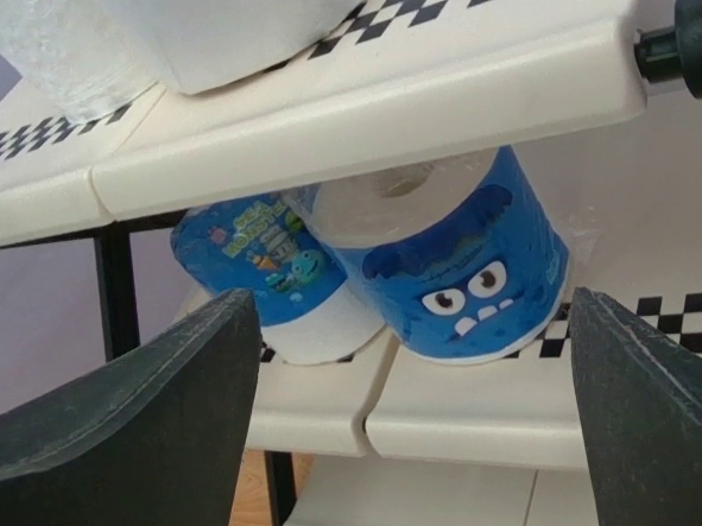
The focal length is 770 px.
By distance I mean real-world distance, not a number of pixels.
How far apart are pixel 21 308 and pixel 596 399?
0.872 m

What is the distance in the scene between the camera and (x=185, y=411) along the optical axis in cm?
10.8

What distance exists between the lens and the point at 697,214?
1.311ft

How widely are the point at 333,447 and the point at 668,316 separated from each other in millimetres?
205

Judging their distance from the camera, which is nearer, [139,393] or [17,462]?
[17,462]

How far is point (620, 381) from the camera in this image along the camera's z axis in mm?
107

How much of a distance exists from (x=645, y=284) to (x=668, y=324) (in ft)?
0.100

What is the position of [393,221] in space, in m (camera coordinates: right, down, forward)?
(0.021, -0.019, 0.351)

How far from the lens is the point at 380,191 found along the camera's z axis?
367 mm

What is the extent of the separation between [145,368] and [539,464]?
312 mm

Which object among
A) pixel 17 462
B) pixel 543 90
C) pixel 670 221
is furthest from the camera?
pixel 670 221

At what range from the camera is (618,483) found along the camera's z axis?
11.1 cm

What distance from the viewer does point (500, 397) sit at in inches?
15.57

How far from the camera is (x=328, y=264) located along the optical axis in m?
0.447

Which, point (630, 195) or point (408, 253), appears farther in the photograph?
point (630, 195)

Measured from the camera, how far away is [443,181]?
0.353m

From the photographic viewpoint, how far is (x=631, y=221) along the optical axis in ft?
1.386

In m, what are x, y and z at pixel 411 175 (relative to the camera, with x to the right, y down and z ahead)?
(0.030, -0.043, 0.369)

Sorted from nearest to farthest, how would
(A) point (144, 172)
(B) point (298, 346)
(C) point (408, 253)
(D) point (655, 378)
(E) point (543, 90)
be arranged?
1. (D) point (655, 378)
2. (E) point (543, 90)
3. (A) point (144, 172)
4. (C) point (408, 253)
5. (B) point (298, 346)

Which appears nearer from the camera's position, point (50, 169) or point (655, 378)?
point (655, 378)

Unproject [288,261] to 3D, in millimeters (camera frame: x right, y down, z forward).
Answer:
(-34, -1, 436)

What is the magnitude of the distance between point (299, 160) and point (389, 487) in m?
0.466
